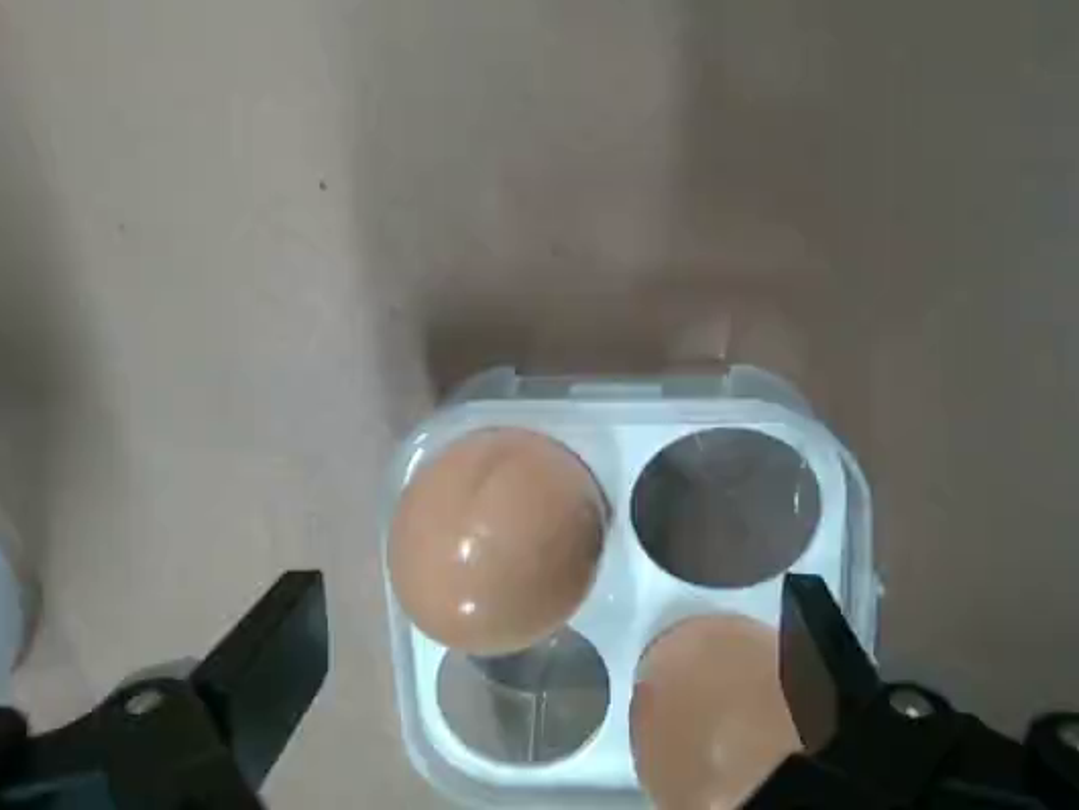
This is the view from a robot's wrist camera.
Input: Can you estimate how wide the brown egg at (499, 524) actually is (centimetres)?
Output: 4.1 cm.
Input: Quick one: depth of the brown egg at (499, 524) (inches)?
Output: 5.9 in.
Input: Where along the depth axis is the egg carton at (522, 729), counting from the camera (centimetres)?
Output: 18.7 cm.
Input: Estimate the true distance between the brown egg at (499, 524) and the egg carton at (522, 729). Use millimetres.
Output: 70 mm.
